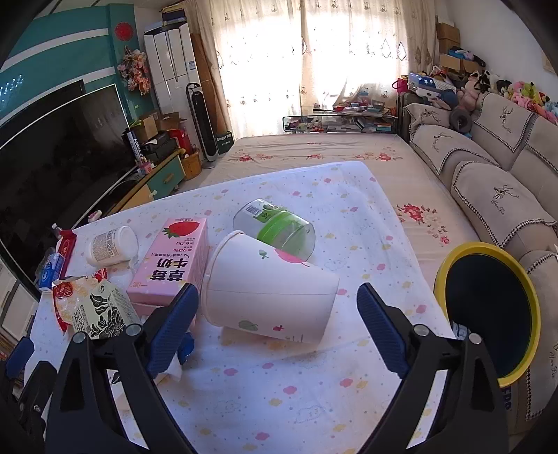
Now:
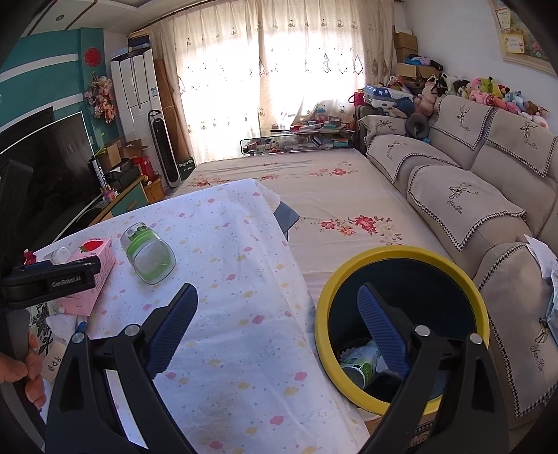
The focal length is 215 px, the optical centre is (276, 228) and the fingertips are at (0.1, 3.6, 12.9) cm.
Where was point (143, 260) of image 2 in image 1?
[291, 245]
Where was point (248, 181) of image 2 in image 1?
[361, 165]
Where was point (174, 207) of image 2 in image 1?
[284, 183]
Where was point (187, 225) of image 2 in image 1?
[306, 206]
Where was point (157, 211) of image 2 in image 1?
[261, 186]
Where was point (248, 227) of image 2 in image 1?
[375, 214]
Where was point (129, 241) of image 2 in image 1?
[257, 222]
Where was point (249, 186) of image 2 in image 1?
[363, 169]
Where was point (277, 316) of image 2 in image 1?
[436, 306]
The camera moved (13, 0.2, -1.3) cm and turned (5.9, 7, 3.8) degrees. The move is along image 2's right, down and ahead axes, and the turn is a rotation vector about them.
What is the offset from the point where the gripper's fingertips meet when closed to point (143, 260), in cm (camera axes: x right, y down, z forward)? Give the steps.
In image 1: (291, 245)
Lens distortion: too large to triangulate
Depth by eye ≈ 19.4 cm
Right of the camera ≈ -14.1 cm
Down from the camera ≈ 3.3 cm
From the fingertips = (right, down, depth) - fingertips = (-14.1, 3.3, 19.4) - (0.1, 3.6, 12.9) = (-14.2, -0.3, 6.5) cm
Between the fingers? no
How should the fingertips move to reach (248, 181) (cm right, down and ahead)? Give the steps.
In image 1: (361, 165)
Lens distortion: too large to triangulate
Depth by eye ≈ 34.2 cm
Right of the camera ≈ -4.6 cm
Down from the camera ≈ -7.6 cm
From the fingertips = (right, down, depth) - fingertips = (-4.6, -7.6, 34.2) - (0.1, 3.6, 12.9) = (-4.7, -11.2, 21.3) cm
Between the fingers? no
